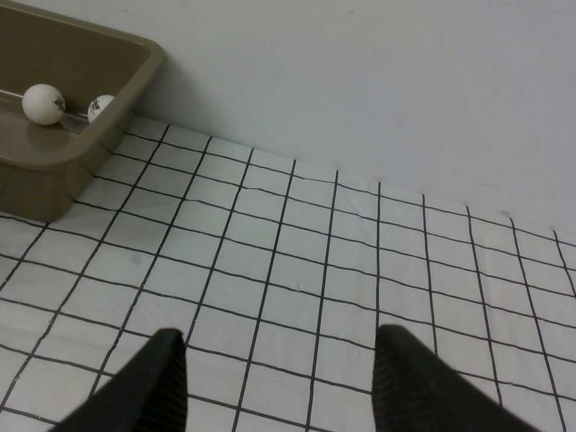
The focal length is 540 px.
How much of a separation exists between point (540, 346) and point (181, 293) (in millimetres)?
303

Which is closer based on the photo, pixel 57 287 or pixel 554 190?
pixel 57 287

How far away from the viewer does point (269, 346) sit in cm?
40.8

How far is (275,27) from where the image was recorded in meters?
0.510

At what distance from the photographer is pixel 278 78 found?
0.542m

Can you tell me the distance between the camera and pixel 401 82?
1.723ft

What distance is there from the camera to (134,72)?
0.541m

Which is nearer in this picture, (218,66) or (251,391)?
(251,391)

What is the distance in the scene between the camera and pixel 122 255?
0.441 metres

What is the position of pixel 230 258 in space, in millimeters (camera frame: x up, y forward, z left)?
(-37, 467, 49)

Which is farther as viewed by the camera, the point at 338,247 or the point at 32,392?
the point at 338,247

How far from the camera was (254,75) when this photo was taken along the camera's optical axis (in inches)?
21.44

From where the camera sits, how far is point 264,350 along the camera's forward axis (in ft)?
1.324

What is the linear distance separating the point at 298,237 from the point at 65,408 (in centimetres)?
24.8

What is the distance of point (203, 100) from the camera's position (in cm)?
57.2

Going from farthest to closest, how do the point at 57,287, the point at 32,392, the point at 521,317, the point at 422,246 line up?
the point at 422,246 > the point at 521,317 > the point at 57,287 > the point at 32,392

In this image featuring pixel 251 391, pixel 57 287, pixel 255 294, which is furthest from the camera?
pixel 255 294

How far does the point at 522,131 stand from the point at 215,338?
0.355 m

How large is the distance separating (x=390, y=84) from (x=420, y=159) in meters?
0.090

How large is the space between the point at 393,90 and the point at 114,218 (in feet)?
0.946

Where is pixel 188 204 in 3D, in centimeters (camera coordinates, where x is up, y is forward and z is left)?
(1.0, 50.6, 9.3)

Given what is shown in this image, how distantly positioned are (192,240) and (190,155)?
0.412 ft

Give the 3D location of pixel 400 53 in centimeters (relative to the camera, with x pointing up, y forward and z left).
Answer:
(14.9, 50.7, -10.3)
